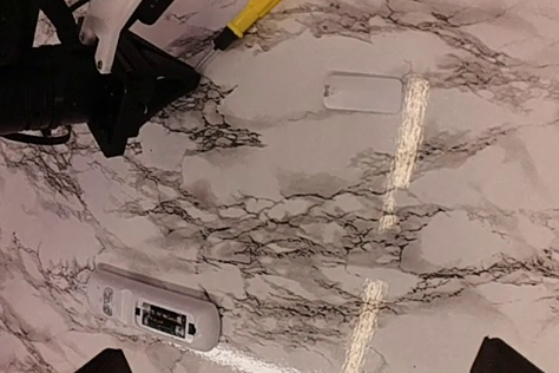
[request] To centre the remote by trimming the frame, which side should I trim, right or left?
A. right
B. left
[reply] A. right
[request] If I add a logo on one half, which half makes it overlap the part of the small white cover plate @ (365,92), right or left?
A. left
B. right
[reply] B. right
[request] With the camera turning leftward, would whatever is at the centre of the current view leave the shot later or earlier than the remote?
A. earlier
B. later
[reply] A. earlier
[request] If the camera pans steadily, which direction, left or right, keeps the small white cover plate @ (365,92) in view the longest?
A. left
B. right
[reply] B. right
